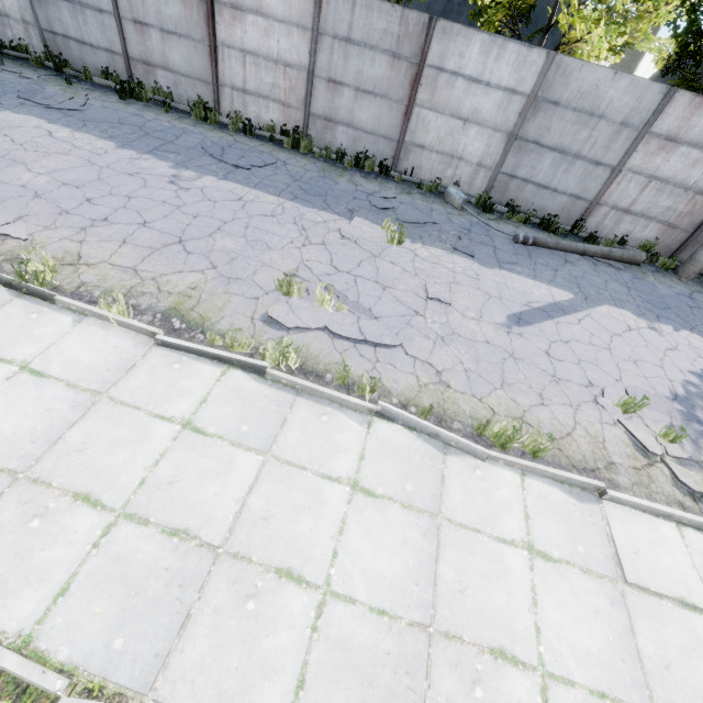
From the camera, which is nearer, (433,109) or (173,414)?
(173,414)

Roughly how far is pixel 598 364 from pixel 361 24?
1014cm

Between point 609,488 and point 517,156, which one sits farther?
point 517,156

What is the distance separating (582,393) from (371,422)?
373cm

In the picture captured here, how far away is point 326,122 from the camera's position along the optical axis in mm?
10906

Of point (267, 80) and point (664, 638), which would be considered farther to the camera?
point (267, 80)

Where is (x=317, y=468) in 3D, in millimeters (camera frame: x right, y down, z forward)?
(-373, 1304, 3918)

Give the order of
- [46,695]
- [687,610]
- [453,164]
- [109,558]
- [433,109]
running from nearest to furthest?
1. [46,695]
2. [109,558]
3. [687,610]
4. [433,109]
5. [453,164]

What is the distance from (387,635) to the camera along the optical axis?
3010 millimetres

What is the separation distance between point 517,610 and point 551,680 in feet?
1.67

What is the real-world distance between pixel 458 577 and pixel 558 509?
1632 mm

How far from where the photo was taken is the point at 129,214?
6613 mm

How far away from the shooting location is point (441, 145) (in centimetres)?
1051

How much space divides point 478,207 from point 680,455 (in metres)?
8.23

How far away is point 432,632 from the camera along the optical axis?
3.09 m

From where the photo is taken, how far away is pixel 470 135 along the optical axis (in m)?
10.2

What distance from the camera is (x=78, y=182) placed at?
7.02 metres

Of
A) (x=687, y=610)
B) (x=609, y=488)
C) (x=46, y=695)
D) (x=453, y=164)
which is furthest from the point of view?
(x=453, y=164)

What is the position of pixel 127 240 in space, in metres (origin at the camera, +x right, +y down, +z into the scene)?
(-3.86, -1.93, 6.07)

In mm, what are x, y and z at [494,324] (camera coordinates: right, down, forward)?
(2686, -504, 6586)

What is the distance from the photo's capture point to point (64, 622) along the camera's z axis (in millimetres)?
2660

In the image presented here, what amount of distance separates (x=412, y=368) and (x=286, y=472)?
2.46m

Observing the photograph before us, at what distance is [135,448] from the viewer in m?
3.66
